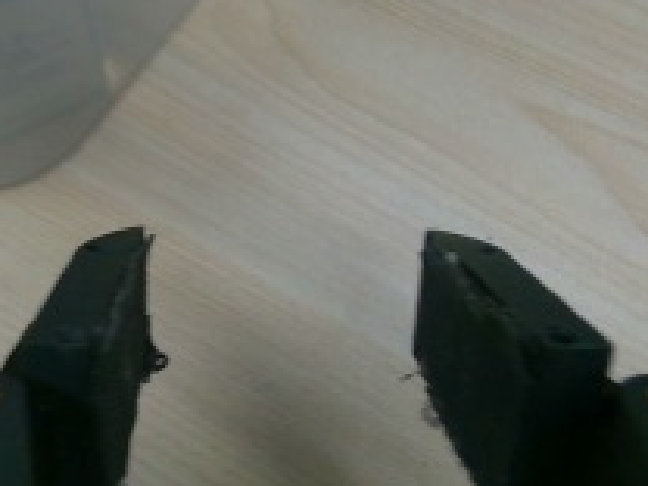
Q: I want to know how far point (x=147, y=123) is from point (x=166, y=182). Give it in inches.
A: 0.6 inches
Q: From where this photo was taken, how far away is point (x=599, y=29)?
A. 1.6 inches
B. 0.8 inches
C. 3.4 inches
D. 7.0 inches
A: D
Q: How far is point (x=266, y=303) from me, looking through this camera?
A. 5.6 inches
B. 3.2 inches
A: A
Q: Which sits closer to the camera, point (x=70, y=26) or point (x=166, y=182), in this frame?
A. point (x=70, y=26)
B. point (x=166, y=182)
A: A
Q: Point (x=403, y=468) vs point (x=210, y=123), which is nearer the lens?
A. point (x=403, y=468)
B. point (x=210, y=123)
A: A
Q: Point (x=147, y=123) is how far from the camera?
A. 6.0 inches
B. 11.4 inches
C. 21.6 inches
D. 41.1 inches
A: A
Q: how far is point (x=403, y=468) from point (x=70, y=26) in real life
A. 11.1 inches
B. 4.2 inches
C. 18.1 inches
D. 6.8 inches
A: B
